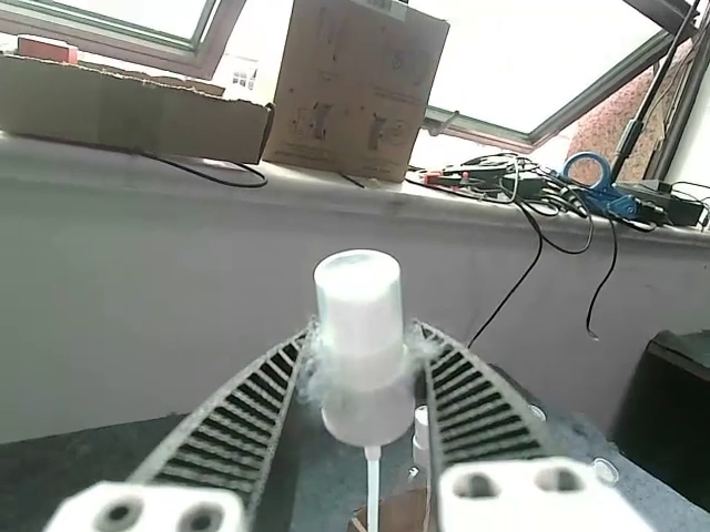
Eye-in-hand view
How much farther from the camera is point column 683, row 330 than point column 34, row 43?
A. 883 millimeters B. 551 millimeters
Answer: A
